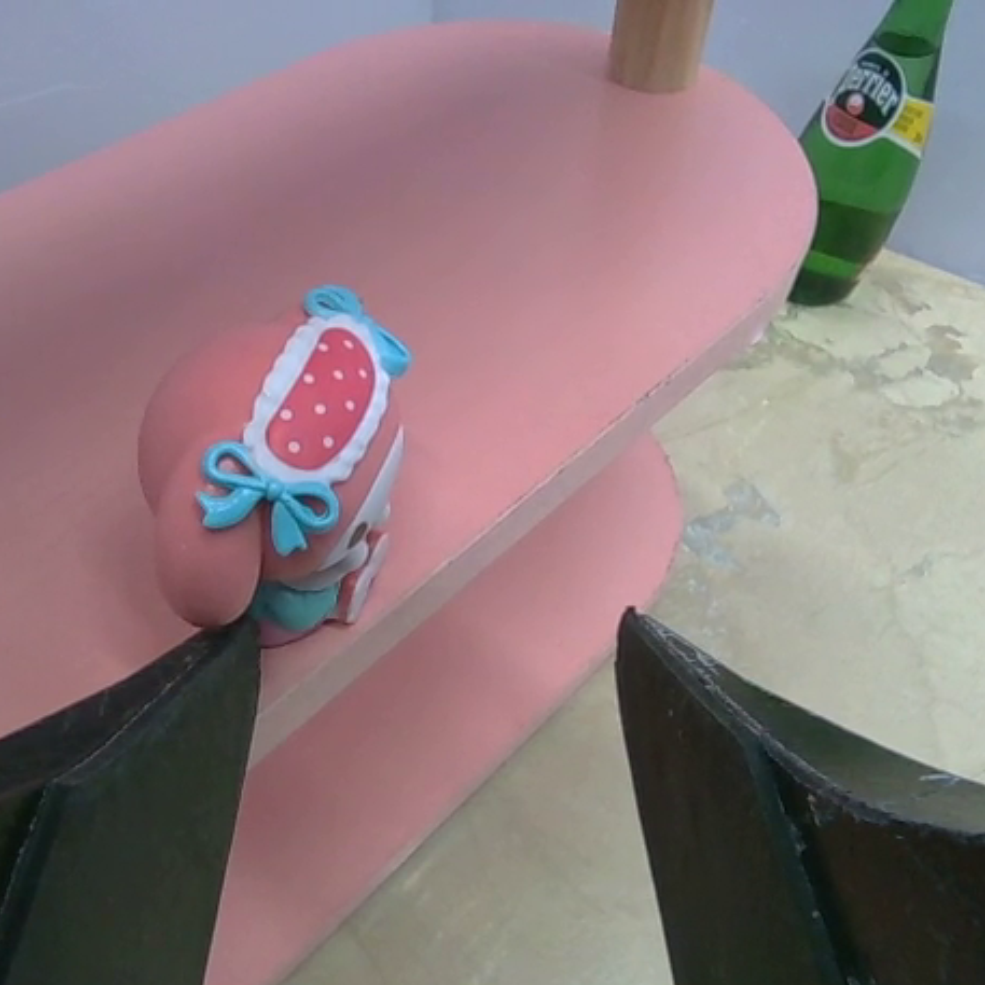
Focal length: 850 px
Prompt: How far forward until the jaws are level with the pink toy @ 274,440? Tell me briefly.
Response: Estimated 0.7 centimetres.

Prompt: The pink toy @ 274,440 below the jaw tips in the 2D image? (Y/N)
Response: N.

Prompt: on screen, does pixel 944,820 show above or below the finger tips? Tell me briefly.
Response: Pixel 944,820 appears below the finger tips in the image.

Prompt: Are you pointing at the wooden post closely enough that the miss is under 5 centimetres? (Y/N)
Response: N

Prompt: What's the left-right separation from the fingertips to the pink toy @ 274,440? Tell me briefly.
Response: Just about 2.3 centimetres to the left.

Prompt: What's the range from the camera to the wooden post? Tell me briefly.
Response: Its depth is about 26.0 centimetres.

